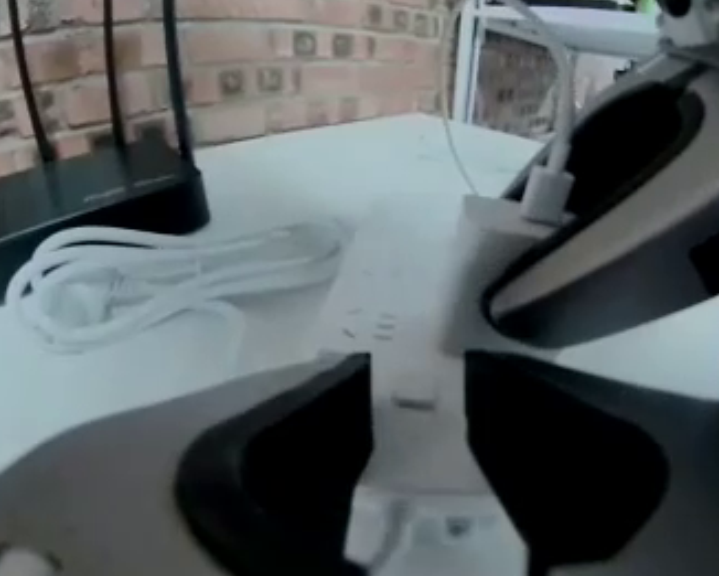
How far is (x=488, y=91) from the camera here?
0.785 m

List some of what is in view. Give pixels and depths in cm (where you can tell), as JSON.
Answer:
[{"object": "power strip", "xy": [398, 292], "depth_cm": 16.0}, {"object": "white table", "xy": [16, 404]}]

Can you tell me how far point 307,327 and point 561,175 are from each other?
13.9cm

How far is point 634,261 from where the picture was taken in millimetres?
59

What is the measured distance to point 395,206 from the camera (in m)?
0.235

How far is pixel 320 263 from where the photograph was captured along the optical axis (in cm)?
20.9

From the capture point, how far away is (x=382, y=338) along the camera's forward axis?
13.7cm

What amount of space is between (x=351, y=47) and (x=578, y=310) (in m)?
0.588

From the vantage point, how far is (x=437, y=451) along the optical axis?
0.109m

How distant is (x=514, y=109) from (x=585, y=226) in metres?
1.137

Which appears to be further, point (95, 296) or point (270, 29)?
point (270, 29)

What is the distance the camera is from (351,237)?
254 mm

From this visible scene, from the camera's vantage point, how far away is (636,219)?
5.8cm

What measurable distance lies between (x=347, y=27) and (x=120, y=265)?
526mm

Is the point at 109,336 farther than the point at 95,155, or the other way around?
the point at 95,155

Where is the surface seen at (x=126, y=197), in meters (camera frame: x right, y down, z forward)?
(-0.163, -0.053, 0.204)

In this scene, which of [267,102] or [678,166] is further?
[267,102]

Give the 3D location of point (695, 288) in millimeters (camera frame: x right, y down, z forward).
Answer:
(77, 6, 57)
